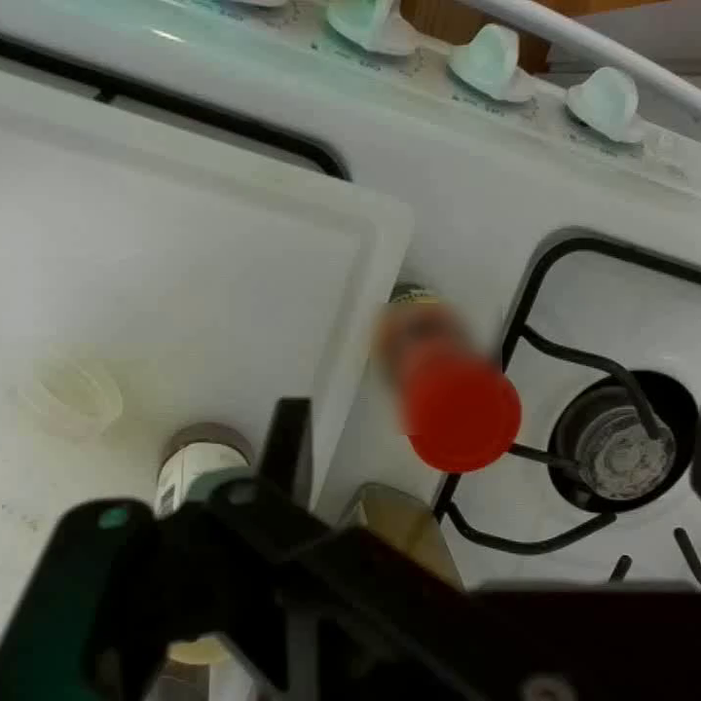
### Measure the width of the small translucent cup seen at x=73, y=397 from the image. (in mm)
Probably around 39 mm.

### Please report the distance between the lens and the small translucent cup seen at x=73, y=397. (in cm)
I'd say 32 cm.

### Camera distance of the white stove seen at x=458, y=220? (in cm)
About 34 cm.

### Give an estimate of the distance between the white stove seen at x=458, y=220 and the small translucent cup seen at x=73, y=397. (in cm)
Looks like 19 cm.

